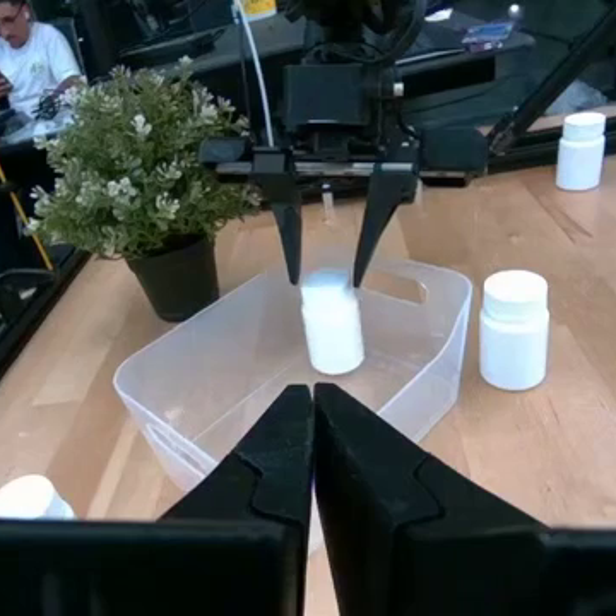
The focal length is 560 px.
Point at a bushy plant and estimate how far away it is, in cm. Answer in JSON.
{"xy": [137, 197], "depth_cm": 41.1}
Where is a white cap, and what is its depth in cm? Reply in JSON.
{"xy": [517, 290], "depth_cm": 33.4}
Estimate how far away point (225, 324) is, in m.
0.38
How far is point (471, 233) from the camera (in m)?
0.55
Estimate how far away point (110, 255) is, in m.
0.44
